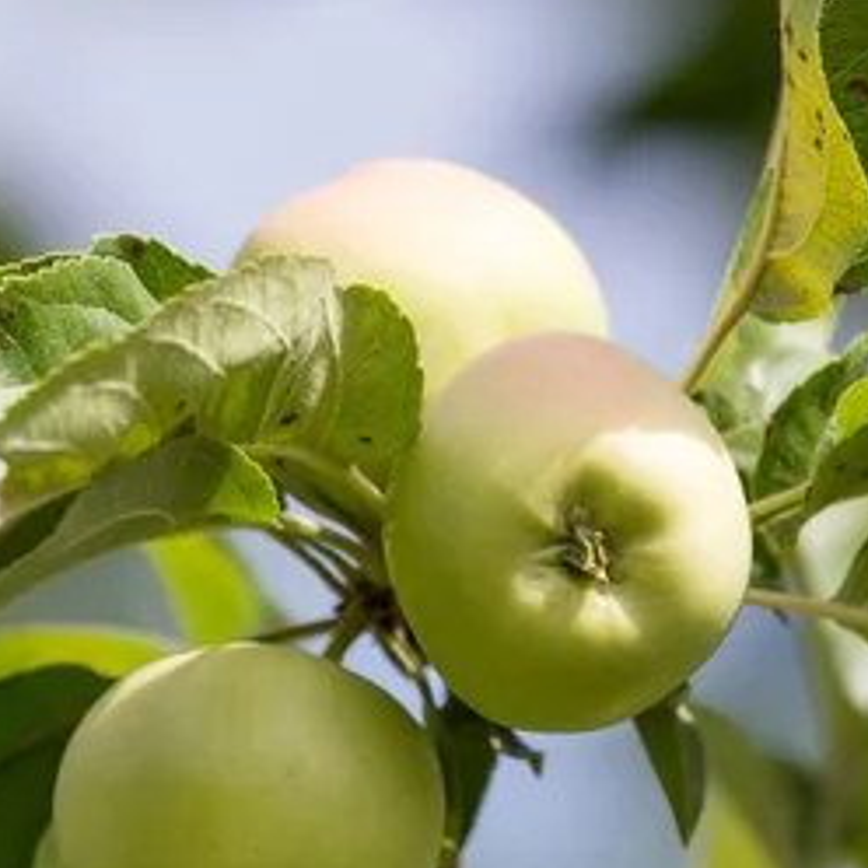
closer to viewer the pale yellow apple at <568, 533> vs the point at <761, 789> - The pale yellow apple at <568, 533>
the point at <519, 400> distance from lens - 72.0 centimetres
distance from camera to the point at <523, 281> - 75.6 centimetres
